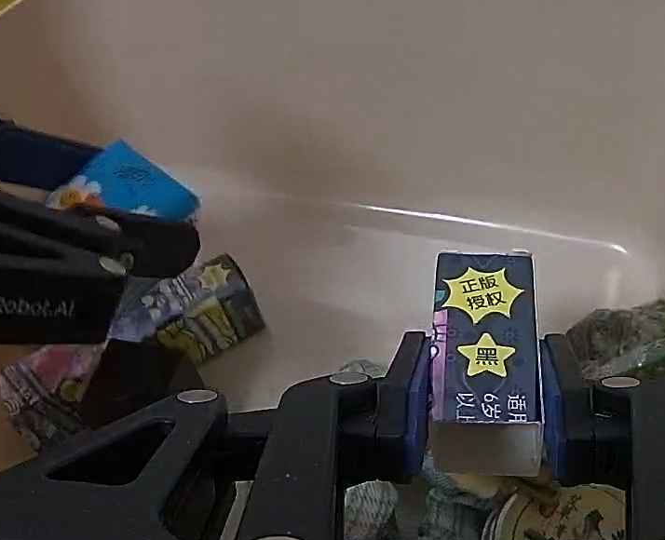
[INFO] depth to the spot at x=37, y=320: 5.5 inches
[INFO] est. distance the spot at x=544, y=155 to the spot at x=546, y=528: 5.8 inches
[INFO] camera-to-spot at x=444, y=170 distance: 11.4 inches
